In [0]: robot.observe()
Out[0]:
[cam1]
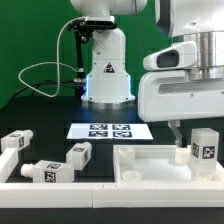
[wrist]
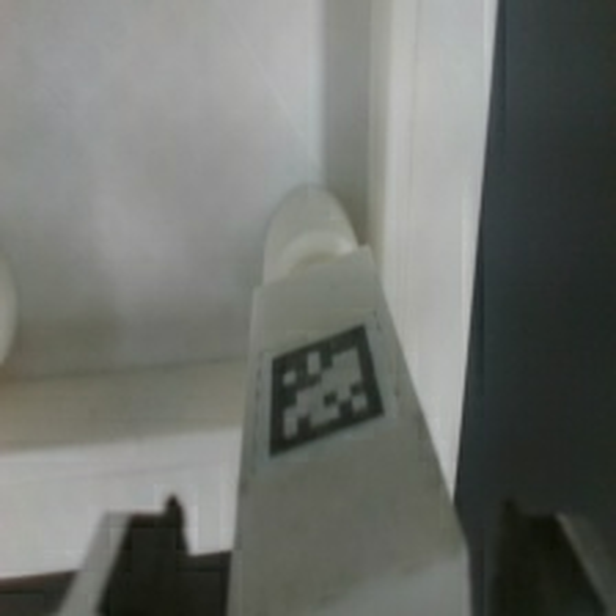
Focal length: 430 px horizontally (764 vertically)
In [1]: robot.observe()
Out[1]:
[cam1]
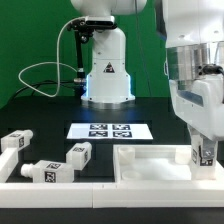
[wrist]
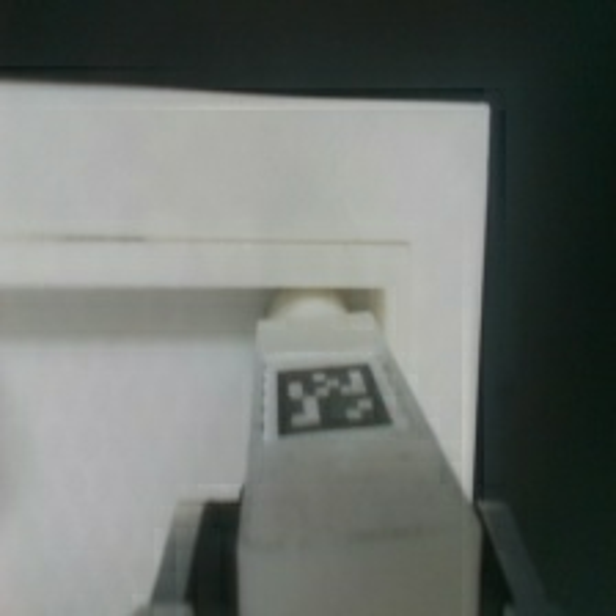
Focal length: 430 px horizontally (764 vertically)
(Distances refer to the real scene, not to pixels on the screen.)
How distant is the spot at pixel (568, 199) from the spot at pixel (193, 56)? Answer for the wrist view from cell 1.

12.5 centimetres

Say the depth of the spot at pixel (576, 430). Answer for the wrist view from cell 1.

15.7 centimetres

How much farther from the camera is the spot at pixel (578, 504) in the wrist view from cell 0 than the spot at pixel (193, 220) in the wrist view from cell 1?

8.2 centimetres

